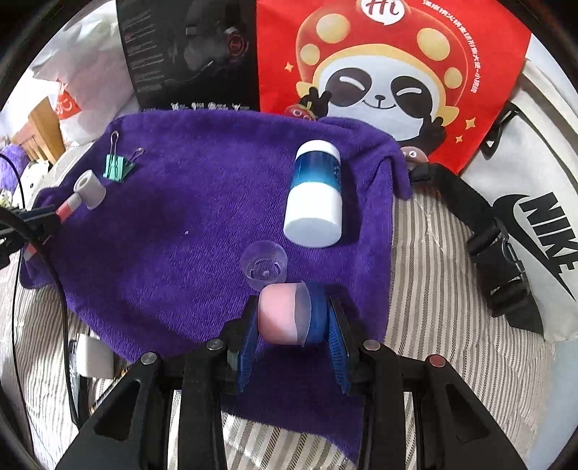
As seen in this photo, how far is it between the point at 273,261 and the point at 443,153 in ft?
0.628

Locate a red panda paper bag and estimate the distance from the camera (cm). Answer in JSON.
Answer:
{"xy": [390, 65], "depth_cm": 11.9}

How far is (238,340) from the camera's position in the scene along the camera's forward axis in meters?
0.078

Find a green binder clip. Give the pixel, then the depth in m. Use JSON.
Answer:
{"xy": [117, 167], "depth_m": 0.168}

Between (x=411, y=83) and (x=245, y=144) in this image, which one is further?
(x=245, y=144)

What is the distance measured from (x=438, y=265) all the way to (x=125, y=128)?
37.4cm

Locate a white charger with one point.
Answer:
(94, 356)

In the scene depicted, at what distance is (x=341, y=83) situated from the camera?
0.147 m

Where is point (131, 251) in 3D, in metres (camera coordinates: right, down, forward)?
(-0.127, 0.005, 0.140)

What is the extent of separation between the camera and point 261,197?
0.167 meters

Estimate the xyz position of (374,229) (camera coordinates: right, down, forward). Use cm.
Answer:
(4.9, -1.0, 12.9)

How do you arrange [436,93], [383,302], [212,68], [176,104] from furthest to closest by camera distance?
[176,104]
[212,68]
[436,93]
[383,302]

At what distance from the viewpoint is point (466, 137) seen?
0.468 ft

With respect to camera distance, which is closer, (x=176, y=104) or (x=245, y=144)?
(x=245, y=144)

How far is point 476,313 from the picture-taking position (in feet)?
0.433

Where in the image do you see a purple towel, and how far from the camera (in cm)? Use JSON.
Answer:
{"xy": [188, 217], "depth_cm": 15.7}

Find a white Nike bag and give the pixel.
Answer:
(524, 203)

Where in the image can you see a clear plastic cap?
[264, 266]

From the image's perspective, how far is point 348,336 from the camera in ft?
0.262

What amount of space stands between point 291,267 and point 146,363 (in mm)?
102

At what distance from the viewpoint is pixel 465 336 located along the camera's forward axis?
12.3 cm

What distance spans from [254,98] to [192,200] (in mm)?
135

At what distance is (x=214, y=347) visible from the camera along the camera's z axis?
7.3 cm
